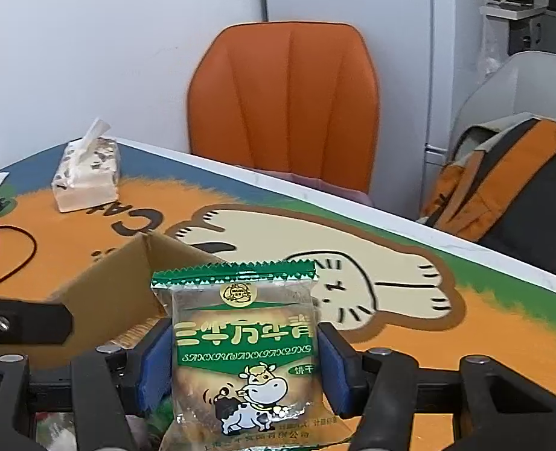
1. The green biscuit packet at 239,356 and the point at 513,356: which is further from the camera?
point at 513,356
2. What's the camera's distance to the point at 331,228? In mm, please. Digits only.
516
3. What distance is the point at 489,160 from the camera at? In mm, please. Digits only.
709
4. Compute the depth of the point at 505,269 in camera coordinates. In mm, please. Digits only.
434
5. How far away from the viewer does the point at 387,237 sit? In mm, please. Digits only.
496
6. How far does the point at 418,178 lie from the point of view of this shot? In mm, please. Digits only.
1129
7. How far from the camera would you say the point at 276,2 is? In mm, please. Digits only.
1118
